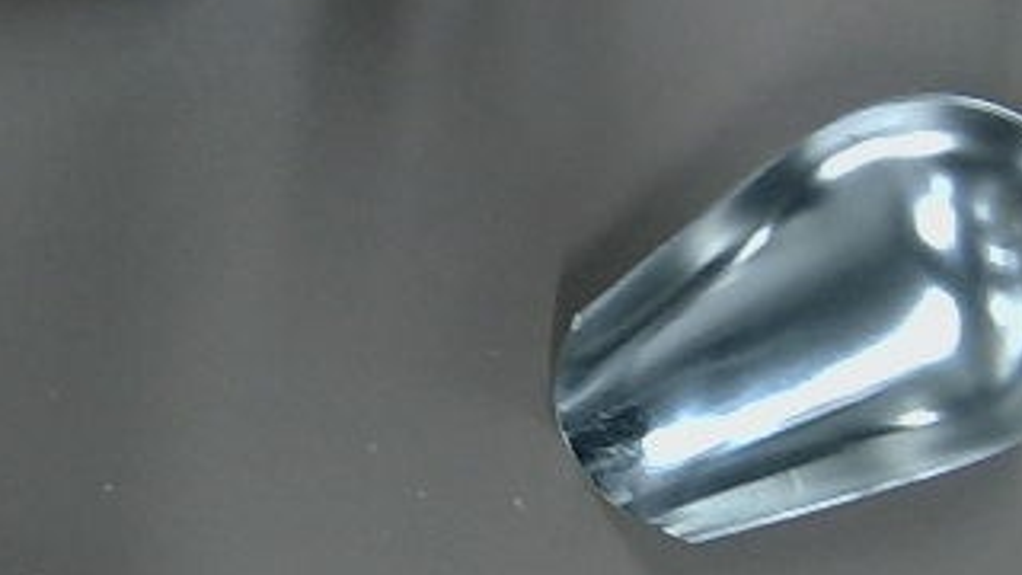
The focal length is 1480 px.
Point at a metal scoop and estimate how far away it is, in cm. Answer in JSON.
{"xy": [895, 301], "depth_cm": 39.6}
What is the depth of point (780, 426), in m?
0.397
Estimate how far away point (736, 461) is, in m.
0.398
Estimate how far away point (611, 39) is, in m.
0.428
